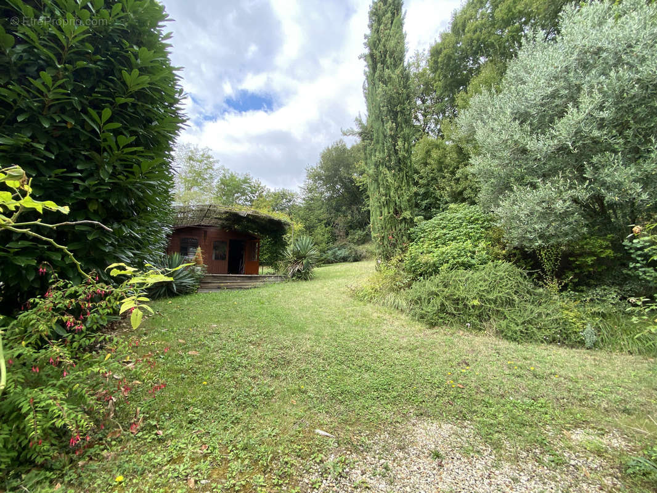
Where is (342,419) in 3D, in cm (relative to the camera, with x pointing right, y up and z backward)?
(12, -142, -195)

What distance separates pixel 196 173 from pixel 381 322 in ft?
79.5

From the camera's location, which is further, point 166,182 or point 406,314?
point 406,314

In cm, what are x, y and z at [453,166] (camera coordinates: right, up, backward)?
(460, 296, -876)

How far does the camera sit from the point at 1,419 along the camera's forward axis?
1.20 metres

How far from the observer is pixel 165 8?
8.30ft

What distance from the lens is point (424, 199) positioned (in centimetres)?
1045

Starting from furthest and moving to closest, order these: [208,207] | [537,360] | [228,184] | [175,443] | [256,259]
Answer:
[228,184], [256,259], [208,207], [537,360], [175,443]

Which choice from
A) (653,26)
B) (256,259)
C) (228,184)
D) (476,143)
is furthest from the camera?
(228,184)

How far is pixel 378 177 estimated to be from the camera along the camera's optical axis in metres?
7.01

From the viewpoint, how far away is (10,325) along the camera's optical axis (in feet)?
4.46

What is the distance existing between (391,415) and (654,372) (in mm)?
3231

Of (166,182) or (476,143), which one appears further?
(476,143)

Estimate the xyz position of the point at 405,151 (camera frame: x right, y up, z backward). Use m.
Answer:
(2.09, 2.59, -6.47)

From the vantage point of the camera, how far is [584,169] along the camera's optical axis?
156 inches

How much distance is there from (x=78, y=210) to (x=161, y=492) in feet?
7.12

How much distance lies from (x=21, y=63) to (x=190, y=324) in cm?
318

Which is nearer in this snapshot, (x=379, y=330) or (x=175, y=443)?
(x=175, y=443)

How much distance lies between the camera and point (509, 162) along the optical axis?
4559 mm

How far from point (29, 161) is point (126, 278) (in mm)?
1489

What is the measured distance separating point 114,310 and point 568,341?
18.9 feet

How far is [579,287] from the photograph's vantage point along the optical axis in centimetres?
428

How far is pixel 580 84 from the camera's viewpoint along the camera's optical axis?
397 centimetres
